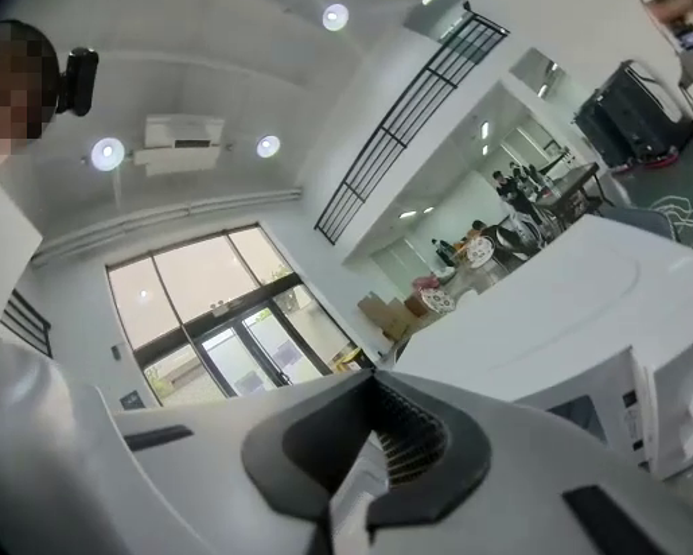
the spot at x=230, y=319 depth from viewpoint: 11.6 feet.
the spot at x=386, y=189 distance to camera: 13.2 feet.
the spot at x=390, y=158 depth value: 12.3 feet.
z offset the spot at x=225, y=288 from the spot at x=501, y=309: 11.7 feet.
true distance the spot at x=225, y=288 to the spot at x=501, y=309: 14.5 feet.
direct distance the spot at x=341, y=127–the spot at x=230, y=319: 15.2 feet.
